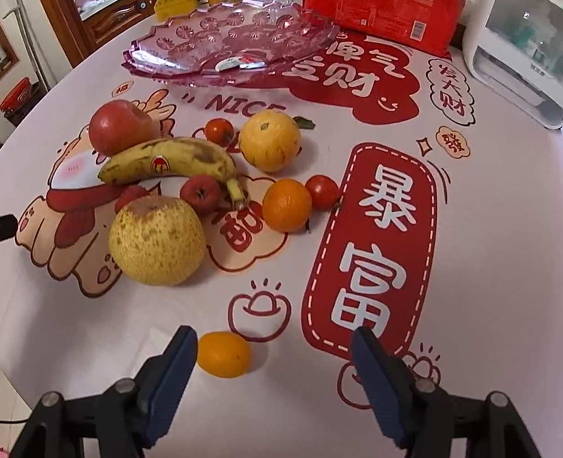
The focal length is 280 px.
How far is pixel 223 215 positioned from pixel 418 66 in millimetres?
412

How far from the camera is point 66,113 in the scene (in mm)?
332

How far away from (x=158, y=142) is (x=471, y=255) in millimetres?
308

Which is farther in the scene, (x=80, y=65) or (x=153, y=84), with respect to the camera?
(x=80, y=65)

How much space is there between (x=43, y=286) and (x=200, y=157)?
0.684 ft

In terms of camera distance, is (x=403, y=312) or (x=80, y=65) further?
(x=80, y=65)

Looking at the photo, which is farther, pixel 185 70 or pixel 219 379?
pixel 185 70

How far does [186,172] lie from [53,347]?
8.25 inches

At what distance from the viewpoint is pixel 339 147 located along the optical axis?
267mm

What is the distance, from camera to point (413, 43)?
0.394 metres

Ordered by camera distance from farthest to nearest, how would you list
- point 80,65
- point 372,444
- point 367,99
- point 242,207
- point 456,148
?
1. point 80,65
2. point 367,99
3. point 456,148
4. point 242,207
5. point 372,444

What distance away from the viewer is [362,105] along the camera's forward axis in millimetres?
303

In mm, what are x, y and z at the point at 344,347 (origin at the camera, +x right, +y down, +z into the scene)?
(45, 84, 182)

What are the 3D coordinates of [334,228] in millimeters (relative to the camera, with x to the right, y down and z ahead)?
(44, -1, 225)

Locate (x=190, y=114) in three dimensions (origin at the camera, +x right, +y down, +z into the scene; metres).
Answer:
(-0.105, -0.137, 0.295)

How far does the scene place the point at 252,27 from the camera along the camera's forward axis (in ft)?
1.184

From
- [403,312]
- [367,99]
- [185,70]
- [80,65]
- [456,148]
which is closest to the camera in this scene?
[403,312]

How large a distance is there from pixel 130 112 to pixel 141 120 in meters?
0.016

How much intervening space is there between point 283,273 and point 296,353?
0.060 meters

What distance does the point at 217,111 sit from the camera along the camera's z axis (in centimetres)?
29.5

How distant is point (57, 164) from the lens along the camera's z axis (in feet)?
0.899

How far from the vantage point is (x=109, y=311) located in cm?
19.1

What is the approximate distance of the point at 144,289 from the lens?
201 millimetres
